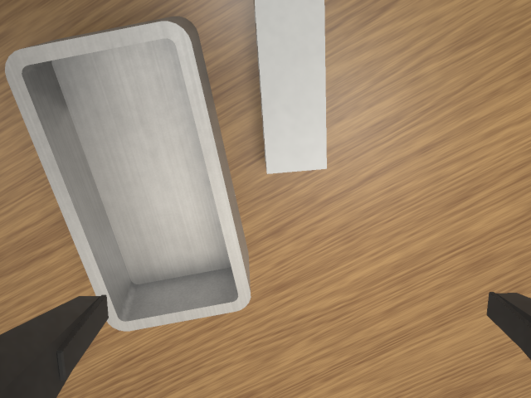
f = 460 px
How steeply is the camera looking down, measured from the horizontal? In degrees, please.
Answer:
65 degrees
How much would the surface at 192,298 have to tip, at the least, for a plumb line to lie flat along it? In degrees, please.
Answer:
0 degrees
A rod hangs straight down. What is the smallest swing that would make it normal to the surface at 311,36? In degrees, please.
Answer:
0 degrees
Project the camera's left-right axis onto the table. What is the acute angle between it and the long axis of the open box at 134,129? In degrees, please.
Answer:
80 degrees
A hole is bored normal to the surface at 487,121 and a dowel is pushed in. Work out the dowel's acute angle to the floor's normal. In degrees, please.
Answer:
0 degrees
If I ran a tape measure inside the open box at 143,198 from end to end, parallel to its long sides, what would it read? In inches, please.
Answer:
5 in
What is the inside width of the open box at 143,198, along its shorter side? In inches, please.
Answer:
2 in
